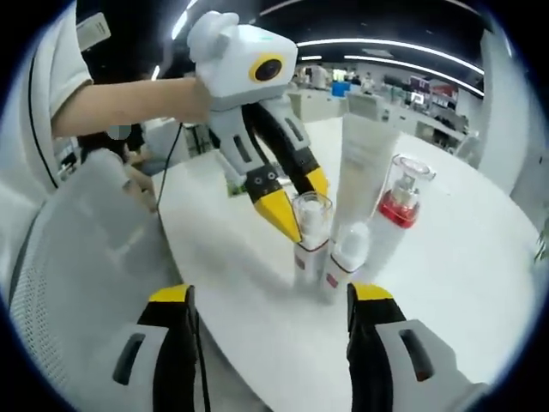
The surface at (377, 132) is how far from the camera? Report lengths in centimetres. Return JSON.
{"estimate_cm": 12.7}
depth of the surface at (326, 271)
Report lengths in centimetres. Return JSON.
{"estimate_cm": 16.8}
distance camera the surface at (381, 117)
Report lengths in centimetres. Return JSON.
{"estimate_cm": 159.9}
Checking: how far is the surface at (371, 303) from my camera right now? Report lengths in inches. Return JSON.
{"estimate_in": 2.7}
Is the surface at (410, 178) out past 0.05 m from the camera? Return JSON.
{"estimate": true}
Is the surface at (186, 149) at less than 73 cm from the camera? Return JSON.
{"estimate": false}
